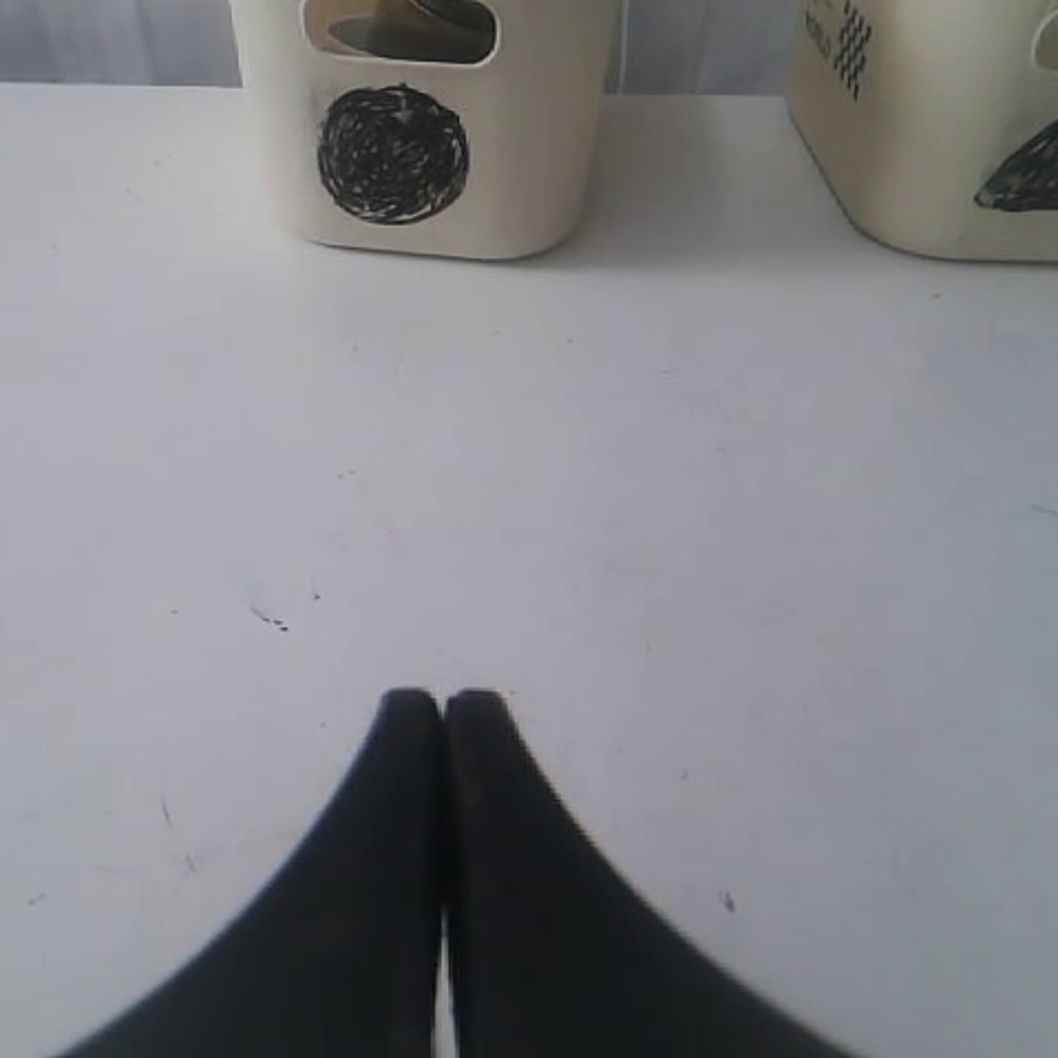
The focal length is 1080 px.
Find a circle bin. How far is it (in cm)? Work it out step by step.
Pixel: (427, 124)
Edges: (259, 128), (595, 128)
Size in the image = 595 - 259 = 336 px
Real size: about 14.7 cm
Distance from the camera = focal length * real size / size in the image = 1080 * 14.7 / 336 = 47.2 cm
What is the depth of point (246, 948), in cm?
7.1
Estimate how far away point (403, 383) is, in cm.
43.1
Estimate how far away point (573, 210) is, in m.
0.510
